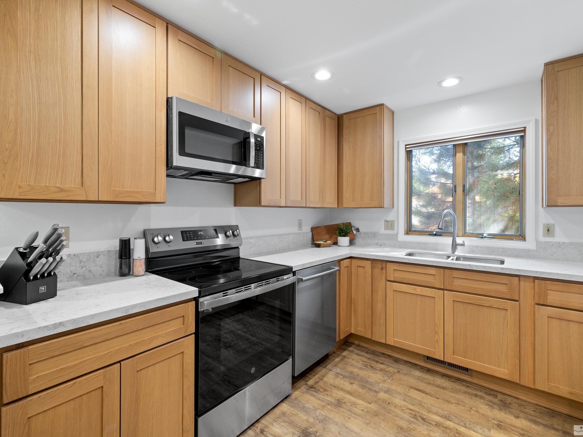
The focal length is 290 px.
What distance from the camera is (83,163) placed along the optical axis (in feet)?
4.44

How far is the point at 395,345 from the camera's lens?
2528 mm

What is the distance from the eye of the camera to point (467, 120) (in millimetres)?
2738

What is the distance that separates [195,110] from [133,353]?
1317mm

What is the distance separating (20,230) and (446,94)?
3.27m

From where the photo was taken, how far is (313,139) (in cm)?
285

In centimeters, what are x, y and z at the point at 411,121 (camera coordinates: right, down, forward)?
(125, -101, 306)

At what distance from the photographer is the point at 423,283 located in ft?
7.81

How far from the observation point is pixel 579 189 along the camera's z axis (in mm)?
2043

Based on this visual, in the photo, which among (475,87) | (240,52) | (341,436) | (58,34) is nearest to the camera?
(58,34)

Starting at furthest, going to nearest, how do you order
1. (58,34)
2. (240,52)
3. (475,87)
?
1. (475,87)
2. (240,52)
3. (58,34)

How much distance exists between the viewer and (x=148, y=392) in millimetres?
1257

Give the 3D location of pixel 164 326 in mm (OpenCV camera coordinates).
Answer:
(-570, 484, 1305)

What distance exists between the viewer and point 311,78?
94.0 inches

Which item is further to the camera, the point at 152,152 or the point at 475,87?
the point at 475,87

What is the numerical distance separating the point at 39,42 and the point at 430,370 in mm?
3182

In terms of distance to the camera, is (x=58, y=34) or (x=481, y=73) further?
(x=481, y=73)

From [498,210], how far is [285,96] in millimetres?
2154

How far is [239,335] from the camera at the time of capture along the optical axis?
64.8 inches

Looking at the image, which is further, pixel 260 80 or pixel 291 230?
pixel 291 230

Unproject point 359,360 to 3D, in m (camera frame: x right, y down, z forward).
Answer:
(0.59, 1.23, 2.56)

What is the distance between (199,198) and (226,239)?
0.37 metres

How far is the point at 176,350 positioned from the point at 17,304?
0.66 m
